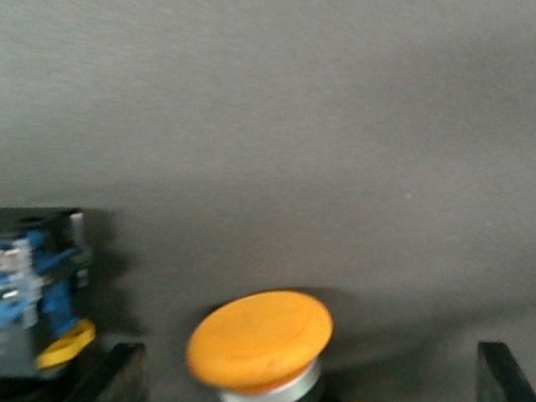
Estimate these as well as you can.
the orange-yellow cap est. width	0.027 metres
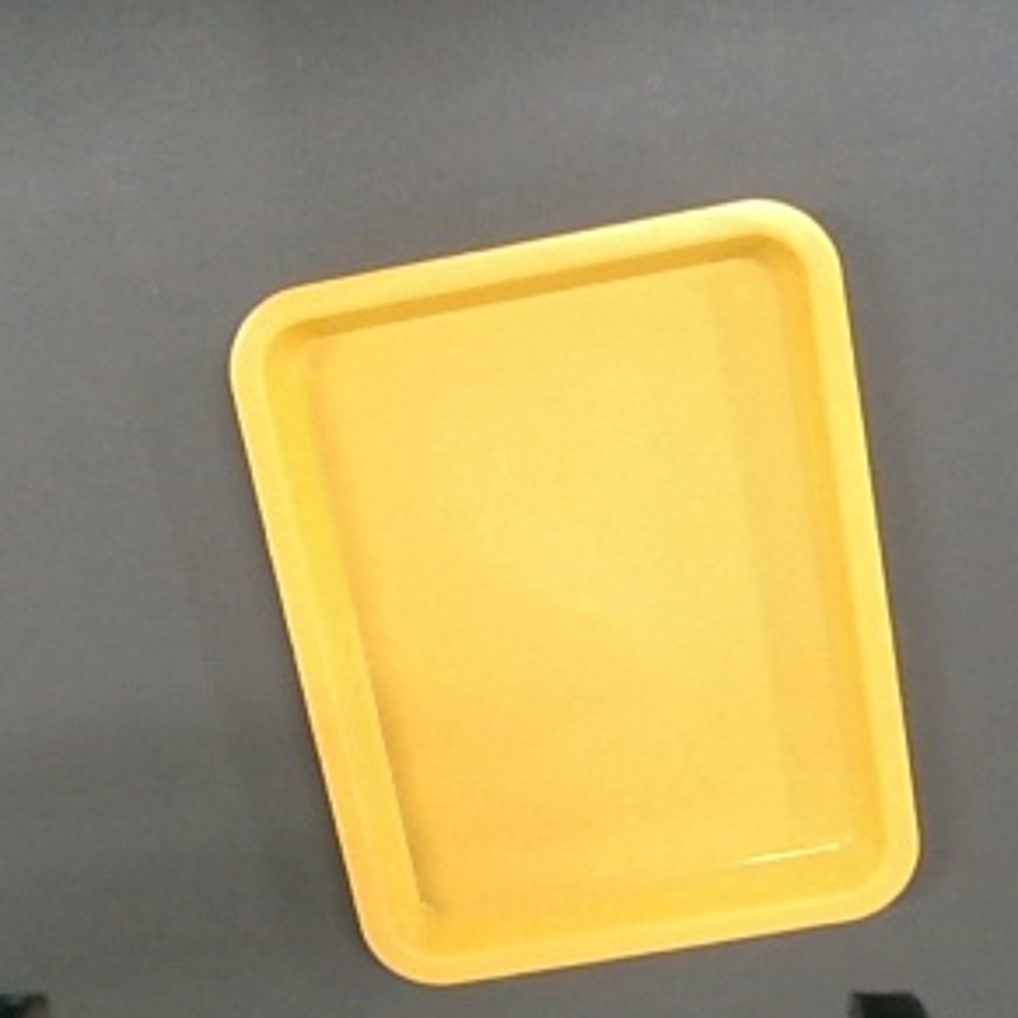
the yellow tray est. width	0.265 metres
